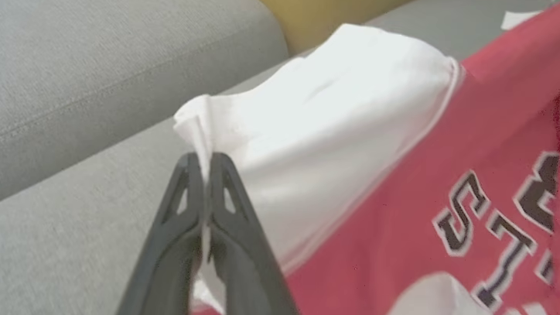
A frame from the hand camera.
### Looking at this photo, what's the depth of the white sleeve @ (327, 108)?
0.155 m.

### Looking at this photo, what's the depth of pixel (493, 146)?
0.278 m.

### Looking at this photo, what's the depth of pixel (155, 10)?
0.479 m.

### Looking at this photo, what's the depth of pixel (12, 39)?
0.393 m.

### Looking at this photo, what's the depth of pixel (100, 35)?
0.425 m.

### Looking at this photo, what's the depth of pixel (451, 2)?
0.543 m.

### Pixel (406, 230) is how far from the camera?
0.226 m.

